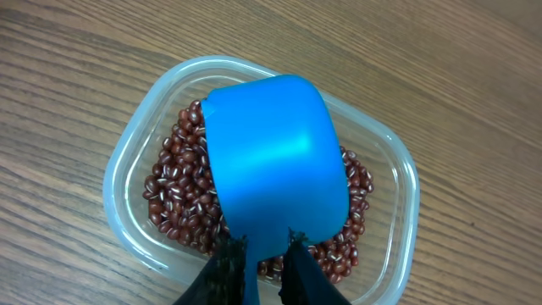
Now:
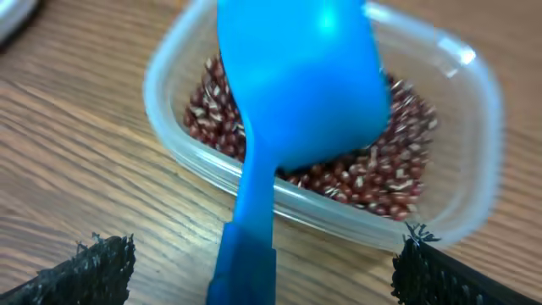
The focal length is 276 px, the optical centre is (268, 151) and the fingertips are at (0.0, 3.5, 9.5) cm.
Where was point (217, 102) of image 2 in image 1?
[174, 185]
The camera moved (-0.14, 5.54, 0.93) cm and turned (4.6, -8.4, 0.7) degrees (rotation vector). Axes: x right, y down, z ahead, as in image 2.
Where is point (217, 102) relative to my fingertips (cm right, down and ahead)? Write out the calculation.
Same point in image 1: (174, 185)
Lens distortion: small
With the camera's turn undone = (174, 185) rotated by (-4.6, 8.4, -0.7) degrees = (217, 207)
Disparity in y = 207 − 102 = 105 px
Pixels from centre = 207 − 151 = 56 px
Depth = (focal length × move down − pixels from centre × move ahead) / disparity = (276 × 5.54 − 56 × 0.93) / 105 = (1529.04 − 52.08) / 105 = 1476.96 / 105 = 14.1 cm
Right of the camera = (x − centre x) × depth / focal length = (217 − 268) × 14.1 / 276 = -2.6 cm
Down from the camera = (y − centre y) × depth / focal length = (102 − 151) × 14.1 / 276 = -2.5 cm
Offset = (right, down, depth) − fingertips = (-2.6, -2.5, 14.1) − (0.0, 3.5, 9.5) = (-2.6, -6.0, 4.6) cm
Between the fingers? no
